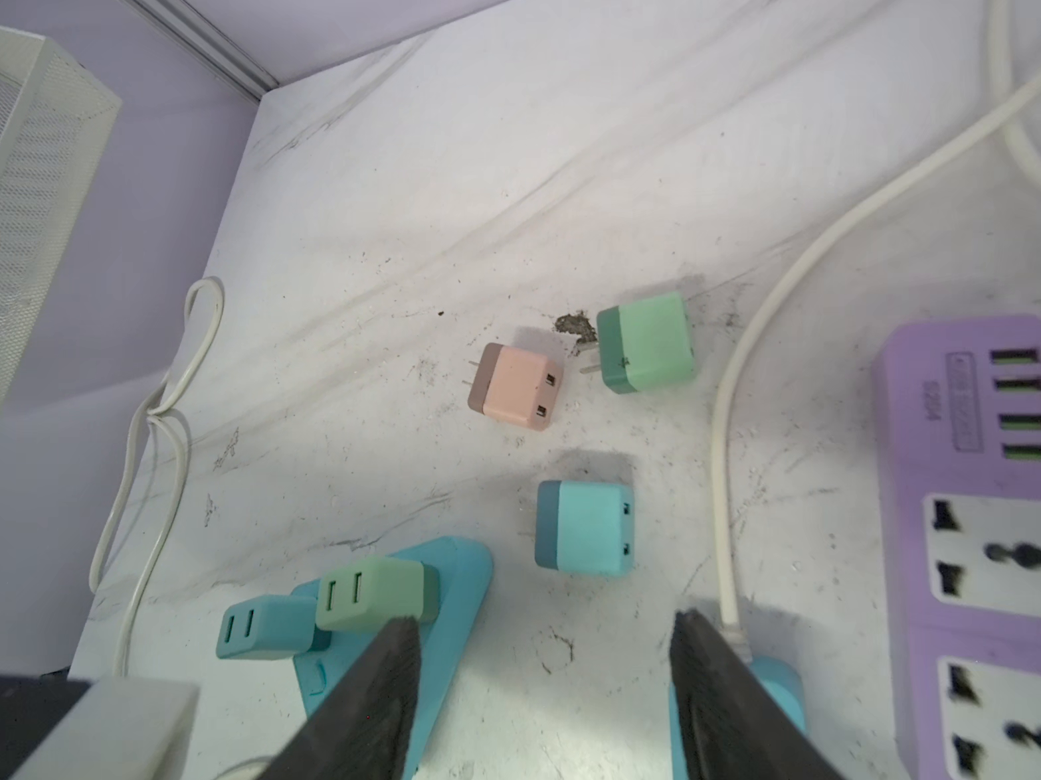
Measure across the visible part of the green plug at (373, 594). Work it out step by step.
Physical size ≈ 5.8 cm
Edge pixels: (318, 594), (439, 594)
Size in the image = 439 − 318 = 121 px
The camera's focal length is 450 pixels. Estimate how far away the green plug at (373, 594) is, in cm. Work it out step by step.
Depth = focal length × physical size / size in the image = 450 × 5.8 / 121 = 21.6 cm
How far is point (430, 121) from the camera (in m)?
0.403
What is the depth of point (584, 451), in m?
0.259
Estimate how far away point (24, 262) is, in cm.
38.5
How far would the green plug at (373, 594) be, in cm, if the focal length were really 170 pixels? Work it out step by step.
Depth = focal length × physical size / size in the image = 170 × 5.8 / 121 = 8.1 cm
